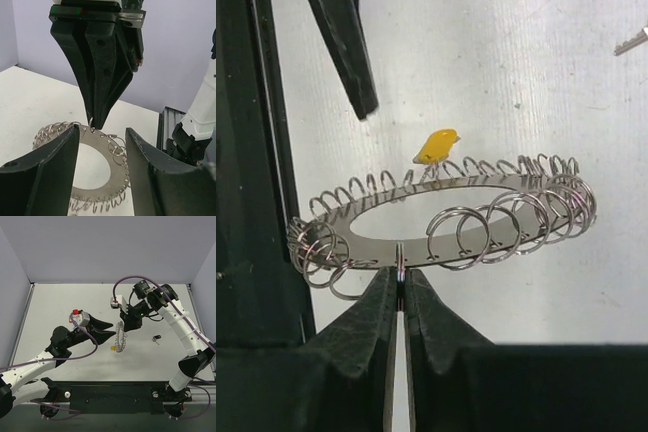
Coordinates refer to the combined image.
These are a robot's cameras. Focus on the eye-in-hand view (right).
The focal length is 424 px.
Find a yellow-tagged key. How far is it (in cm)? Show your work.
Position in the image: (437, 146)
Endpoints: (426, 164), (450, 128)
Apparent size = √((450 − 426)² + (164 − 128)²) = 43 px
Physical size ≈ 4.0 cm
Distance from the camera = focal length × physical size / apparent size = 424 × 4.0 / 43 = 39.4 cm
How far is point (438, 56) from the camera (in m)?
0.384
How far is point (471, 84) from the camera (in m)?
0.383
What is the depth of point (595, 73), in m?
0.365
